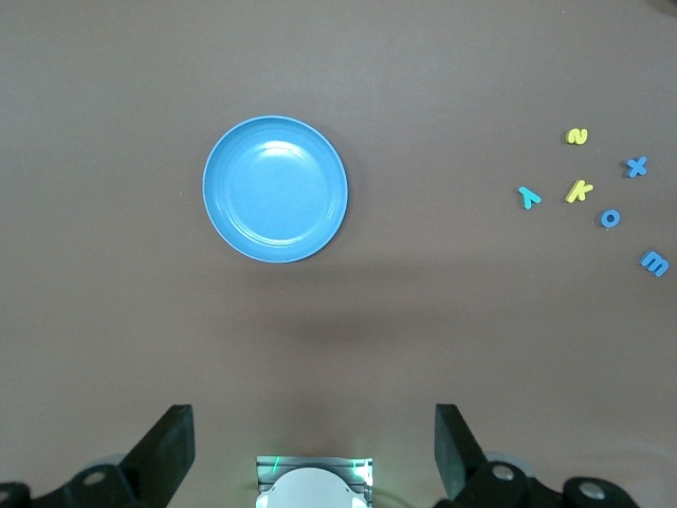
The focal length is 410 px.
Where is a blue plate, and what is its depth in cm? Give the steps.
Position in the image: (273, 184)
Edge pixels: (275, 116), (275, 261)
Size in pixels = 261 - 116 = 145 px
Physical size: about 19.5 cm
Distance from the camera = focal length * physical size / size in pixels = 410 * 19.5 / 145 = 55.1 cm
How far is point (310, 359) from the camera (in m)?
0.64
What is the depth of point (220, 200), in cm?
56.7
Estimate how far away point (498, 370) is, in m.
0.63
